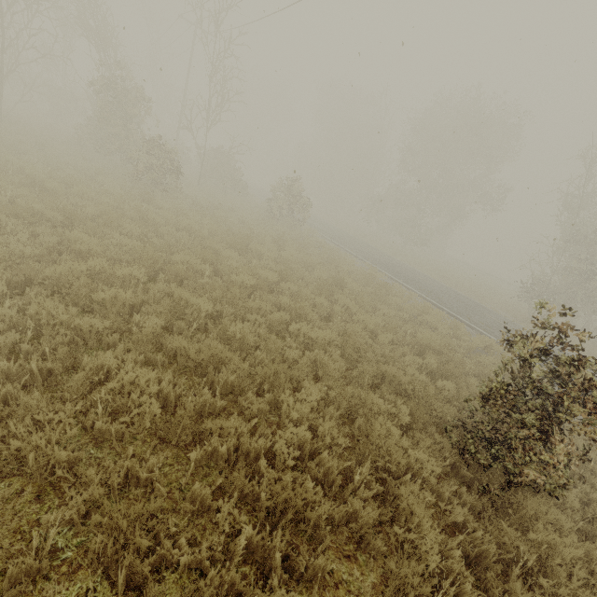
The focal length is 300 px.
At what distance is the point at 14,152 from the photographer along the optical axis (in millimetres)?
12398

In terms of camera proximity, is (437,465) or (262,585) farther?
(437,465)

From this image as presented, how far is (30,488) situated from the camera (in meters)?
2.82

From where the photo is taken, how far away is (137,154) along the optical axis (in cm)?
1455

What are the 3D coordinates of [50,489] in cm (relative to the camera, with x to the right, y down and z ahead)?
(-238, 183, 287)

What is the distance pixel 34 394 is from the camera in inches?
129

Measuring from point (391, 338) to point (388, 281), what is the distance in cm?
886

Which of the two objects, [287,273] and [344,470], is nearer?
[344,470]

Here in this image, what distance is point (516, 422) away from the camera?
4164 millimetres

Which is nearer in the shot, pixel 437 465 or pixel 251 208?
pixel 437 465

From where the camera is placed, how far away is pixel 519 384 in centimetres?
438

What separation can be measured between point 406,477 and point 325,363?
2.54 metres

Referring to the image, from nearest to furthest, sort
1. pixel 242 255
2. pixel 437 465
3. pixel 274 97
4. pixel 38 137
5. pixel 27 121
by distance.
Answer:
pixel 437 465, pixel 242 255, pixel 38 137, pixel 27 121, pixel 274 97

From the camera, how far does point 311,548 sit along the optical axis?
3.18 m

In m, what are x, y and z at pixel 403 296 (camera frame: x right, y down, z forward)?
(4.65, -0.10, 13.23)

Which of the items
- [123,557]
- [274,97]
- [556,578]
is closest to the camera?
[123,557]

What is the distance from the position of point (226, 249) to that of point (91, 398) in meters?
6.79

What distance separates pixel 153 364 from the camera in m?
4.82

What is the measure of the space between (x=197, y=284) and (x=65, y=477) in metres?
4.76

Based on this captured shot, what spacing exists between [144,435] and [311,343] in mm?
3835

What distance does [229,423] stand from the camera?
12.3 feet

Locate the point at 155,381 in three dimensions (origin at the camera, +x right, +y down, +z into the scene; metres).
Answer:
(-1.88, 1.08, 3.92)

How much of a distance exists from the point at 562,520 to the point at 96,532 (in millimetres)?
6039
